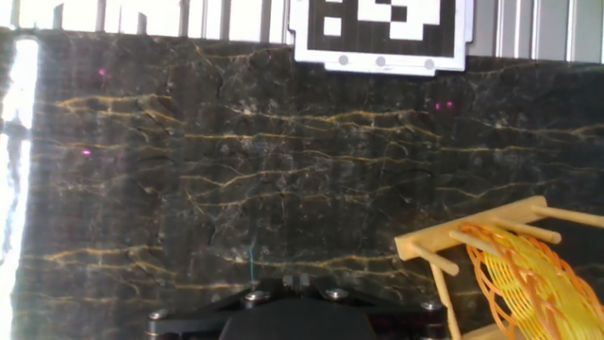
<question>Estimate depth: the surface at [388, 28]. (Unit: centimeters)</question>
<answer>roughly 43 cm</answer>
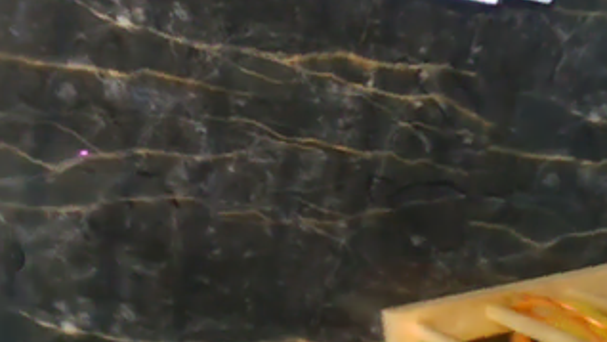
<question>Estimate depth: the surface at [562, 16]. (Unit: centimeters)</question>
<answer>roughly 47 cm</answer>
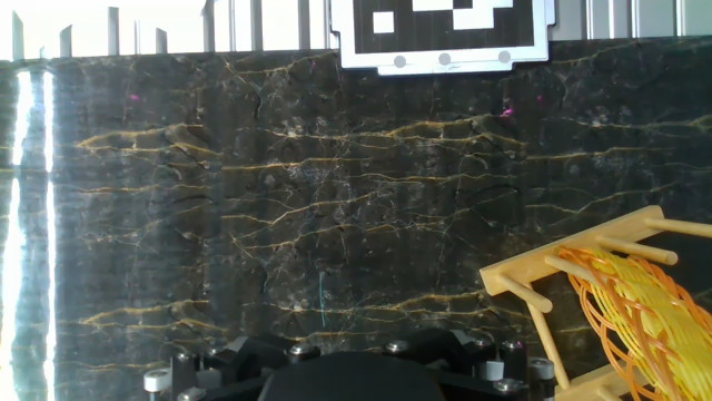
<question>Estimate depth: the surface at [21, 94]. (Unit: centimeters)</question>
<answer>roughly 42 cm</answer>
